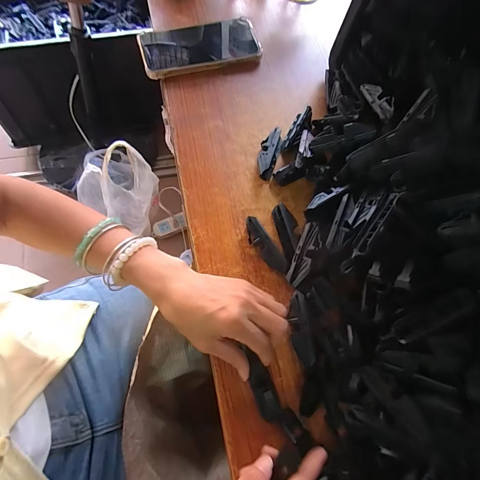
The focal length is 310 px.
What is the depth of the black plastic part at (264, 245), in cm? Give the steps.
Edge pixels: (246, 221), (285, 274)
Actual size ≈ 7.4 cm
Size in the image = sqrt((285 - 246)^2 + (274 - 221)^2) = 66 px
Distance = focal length * actual size / size in the image = 310 * 7.4 / 66 = 34.8 cm
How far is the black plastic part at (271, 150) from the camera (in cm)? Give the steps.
Edge pixels: (277, 127), (263, 180)
Actual size ≈ 7.0 cm
Size in the image = sqrt((277 - 263)^2 + (180 - 127)^2) = 55 px
Distance = focal length * actual size / size in the image = 310 * 7.0 / 55 = 39.5 cm
